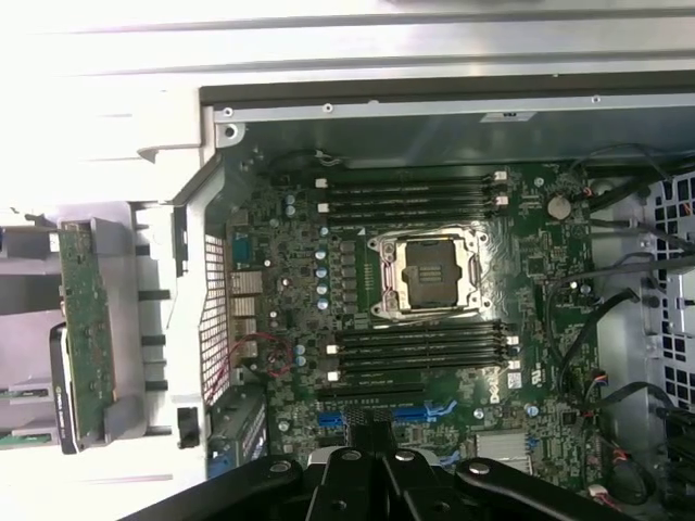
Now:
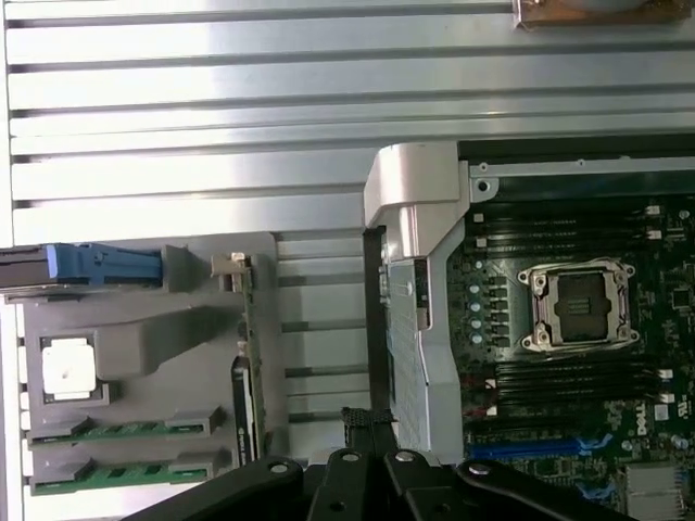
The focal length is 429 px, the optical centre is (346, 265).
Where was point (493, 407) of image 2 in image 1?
[334, 372]
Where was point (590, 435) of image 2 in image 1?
[440, 403]
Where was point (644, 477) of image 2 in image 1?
[495, 444]
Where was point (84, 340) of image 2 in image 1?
out of view
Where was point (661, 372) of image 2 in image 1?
[508, 339]
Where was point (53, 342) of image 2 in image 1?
out of view
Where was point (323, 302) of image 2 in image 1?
hidden
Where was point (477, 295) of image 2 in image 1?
[325, 262]
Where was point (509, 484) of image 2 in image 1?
on the gripper
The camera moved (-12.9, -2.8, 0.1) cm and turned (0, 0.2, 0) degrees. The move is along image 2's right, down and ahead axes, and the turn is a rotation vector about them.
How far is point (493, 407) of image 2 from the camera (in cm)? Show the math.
Match in image 1: (334, 372)
Lens distortion: small
Without the rotation = (334, 372) rotated by (0, -0.2, 0) degrees = (333, 372)
Parallax in x = 333 − 493 = -160 px
Pixels from centre = 333 − 346 = -13 px
Depth = (focal length × move right − pixels from centre × move ahead) / parallax = (429 × (-12.9) − (-13) × 0.1) / (-160) = (-5534.1 − (-1.3)) / (-160) = -5532.8 / (-160) = 34.6 cm
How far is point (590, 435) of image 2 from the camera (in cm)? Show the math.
Match in image 1: (440, 403)
Lens distortion: small
Without the rotation = (440, 403) rotated by (0, -0.2, 0) degrees = (438, 403)
Parallax in x = 438 − 590 = -152 px
Pixels from centre = 438 − 346 = 92 px
Depth = (focal length × move right − pixels from centre × move ahead) / parallax = (429 × (-12.9) − 92 × 0.1) / (-152) = (-5534.1 − 9.2) / (-152) = -5543.3 / (-152) = 36.5 cm
